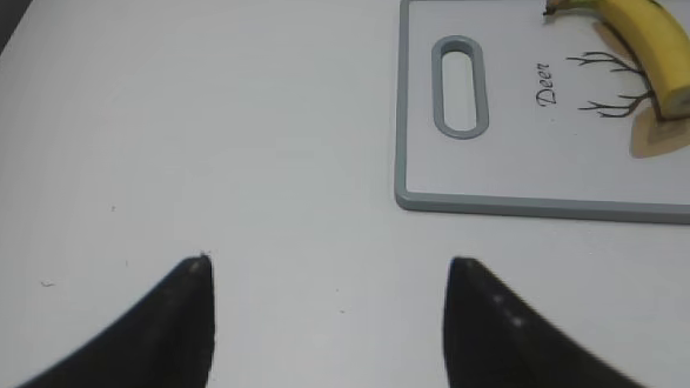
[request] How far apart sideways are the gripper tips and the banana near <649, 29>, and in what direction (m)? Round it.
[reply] Right 0.24 metres
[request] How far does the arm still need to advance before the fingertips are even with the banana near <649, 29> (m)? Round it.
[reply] Approximately 0.34 metres
